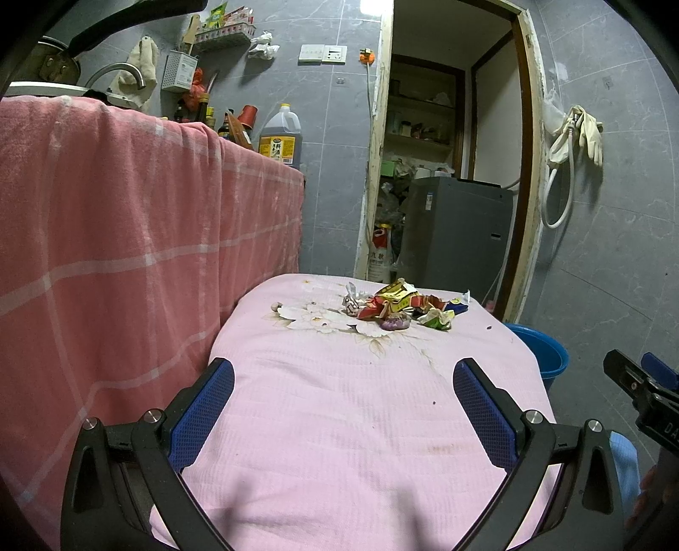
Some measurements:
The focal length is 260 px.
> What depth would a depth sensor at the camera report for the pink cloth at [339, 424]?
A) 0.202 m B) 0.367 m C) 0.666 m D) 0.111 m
A
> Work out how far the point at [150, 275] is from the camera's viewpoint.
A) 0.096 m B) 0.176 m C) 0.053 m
B
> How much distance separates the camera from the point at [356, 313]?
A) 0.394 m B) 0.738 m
A
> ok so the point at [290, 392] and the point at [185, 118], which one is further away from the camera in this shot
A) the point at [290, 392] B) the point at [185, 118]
B
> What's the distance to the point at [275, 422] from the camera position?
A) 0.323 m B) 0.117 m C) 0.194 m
C
